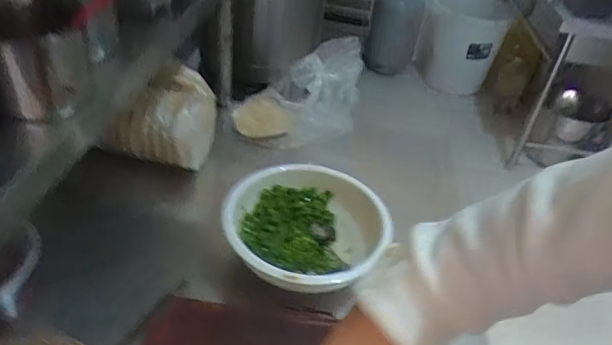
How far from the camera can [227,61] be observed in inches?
37.94

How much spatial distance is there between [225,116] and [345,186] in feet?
1.064

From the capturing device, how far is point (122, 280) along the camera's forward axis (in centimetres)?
67.4

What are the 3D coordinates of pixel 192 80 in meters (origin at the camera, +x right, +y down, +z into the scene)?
(-0.204, -0.166, 0.851)

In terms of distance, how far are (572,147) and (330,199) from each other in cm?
170.7

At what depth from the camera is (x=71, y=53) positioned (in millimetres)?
460

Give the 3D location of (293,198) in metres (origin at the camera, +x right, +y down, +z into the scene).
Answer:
(-0.021, 0.042, 0.769)

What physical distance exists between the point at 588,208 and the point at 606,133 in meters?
2.167

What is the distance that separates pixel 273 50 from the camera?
1055mm

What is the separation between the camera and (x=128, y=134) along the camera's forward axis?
2.635 ft

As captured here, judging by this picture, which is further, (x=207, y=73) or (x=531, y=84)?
(x=531, y=84)

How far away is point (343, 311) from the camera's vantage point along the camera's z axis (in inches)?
25.45

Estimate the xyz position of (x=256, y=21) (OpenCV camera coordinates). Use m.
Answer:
(-0.114, -0.344, 1.075)

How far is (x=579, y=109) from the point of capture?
2.247m

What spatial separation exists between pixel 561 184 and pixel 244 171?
2.614ft

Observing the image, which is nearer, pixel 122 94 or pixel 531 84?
pixel 122 94

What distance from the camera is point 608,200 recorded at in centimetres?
24.8

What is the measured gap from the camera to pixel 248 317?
624mm

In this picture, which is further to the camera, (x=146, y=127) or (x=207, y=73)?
(x=207, y=73)

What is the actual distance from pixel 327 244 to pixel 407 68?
1.838 m

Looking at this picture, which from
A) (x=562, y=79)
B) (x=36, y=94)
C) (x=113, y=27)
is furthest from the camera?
(x=562, y=79)

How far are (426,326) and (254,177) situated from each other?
45.6 centimetres

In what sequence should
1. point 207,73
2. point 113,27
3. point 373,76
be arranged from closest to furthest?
point 113,27 < point 207,73 < point 373,76
